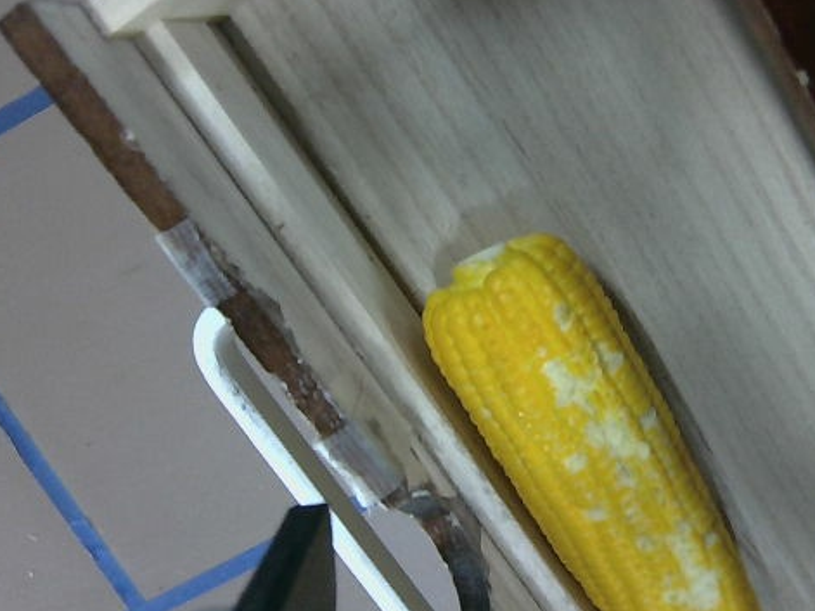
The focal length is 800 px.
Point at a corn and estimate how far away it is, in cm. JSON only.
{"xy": [533, 352], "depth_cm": 20.6}
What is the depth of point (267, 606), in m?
0.112
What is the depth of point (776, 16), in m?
0.151
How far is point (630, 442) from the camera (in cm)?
21.3
